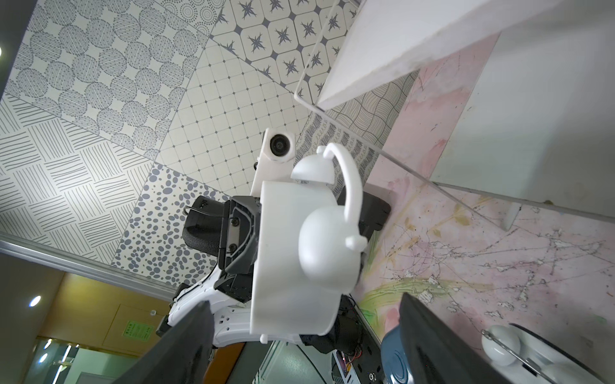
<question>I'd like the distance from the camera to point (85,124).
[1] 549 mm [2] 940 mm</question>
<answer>1</answer>
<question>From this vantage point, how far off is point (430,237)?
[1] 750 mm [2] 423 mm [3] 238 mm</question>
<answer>2</answer>
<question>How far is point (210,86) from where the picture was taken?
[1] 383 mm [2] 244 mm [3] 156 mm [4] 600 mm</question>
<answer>4</answer>
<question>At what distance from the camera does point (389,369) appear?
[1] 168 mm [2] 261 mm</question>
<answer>2</answer>
